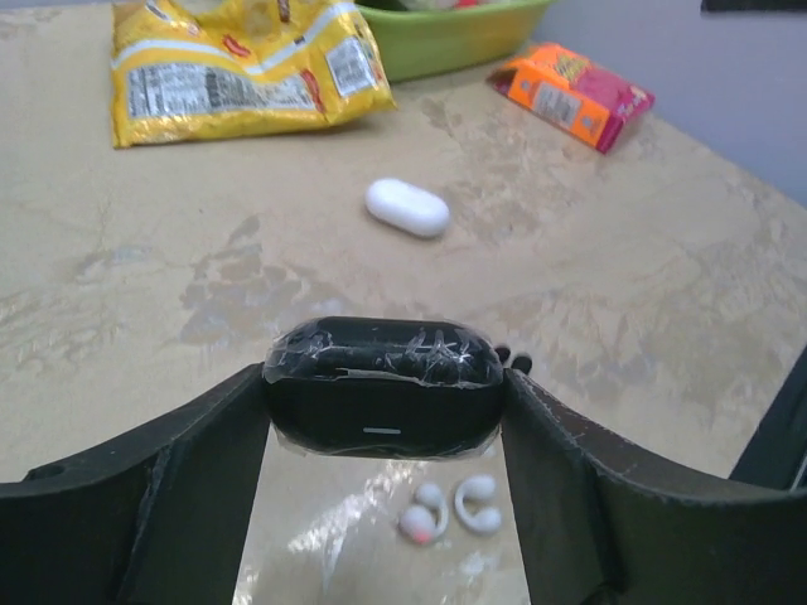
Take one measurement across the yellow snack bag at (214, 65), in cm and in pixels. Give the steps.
Physical size ≈ 21.7 cm
Endpoints: (112, 75), (377, 51)
Size in pixels = √((377 - 112)² + (75 - 51)²) = 266 px
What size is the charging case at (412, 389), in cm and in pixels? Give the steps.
Physical size ≈ 6.2 cm
Endpoints: (269, 383), (504, 393)
Size in pixels = √((504 - 269)² + (393 - 383)²) = 235 px
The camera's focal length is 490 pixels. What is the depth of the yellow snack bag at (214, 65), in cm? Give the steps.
Distance = focal length × physical size / size in pixels = 490 × 21.7 / 266 = 40.0 cm
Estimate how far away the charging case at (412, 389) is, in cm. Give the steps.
Distance = focal length × physical size / size in pixels = 490 × 6.2 / 235 = 12.9 cm
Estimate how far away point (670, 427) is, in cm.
31.2
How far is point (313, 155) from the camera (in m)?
0.416
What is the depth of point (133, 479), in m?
0.075
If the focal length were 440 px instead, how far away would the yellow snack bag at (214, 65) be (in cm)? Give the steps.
Distance = focal length × physical size / size in pixels = 440 × 21.7 / 266 = 35.9 cm
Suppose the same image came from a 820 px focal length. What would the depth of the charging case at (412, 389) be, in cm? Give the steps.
Distance = focal length × physical size / size in pixels = 820 × 6.2 / 235 = 21.6 cm
